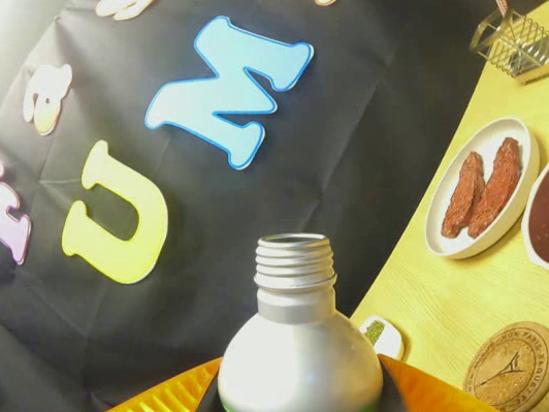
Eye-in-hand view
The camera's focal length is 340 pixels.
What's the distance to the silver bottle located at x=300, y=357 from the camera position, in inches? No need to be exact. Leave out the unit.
4
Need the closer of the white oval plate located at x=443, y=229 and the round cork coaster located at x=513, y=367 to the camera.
round cork coaster
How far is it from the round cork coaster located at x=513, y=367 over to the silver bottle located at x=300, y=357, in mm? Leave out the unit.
186
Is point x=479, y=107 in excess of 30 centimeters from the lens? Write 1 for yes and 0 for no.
1
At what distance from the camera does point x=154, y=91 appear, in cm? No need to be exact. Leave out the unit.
73
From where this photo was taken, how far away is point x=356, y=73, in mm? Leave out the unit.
649
